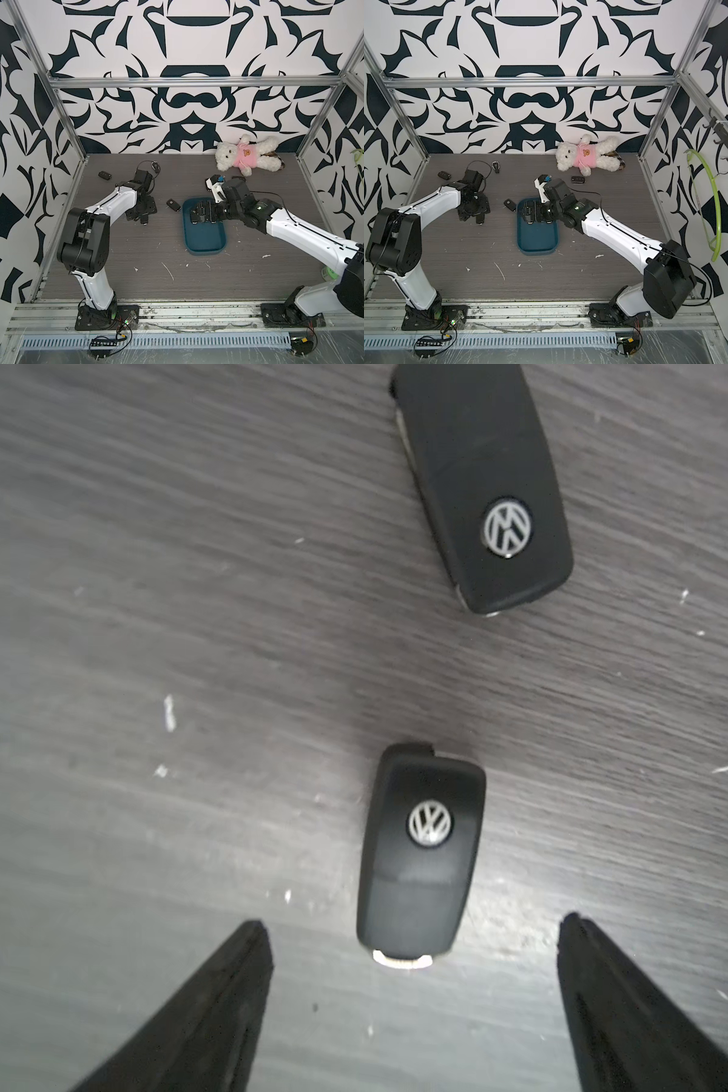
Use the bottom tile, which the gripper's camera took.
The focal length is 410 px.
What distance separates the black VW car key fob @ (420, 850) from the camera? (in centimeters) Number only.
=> 11.8
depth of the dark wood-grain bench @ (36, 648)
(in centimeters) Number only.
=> 11.8
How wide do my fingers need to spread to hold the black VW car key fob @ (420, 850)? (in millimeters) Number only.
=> 34
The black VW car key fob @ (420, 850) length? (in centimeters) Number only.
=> 6.2
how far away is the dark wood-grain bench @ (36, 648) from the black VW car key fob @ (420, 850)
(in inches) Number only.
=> 4.9
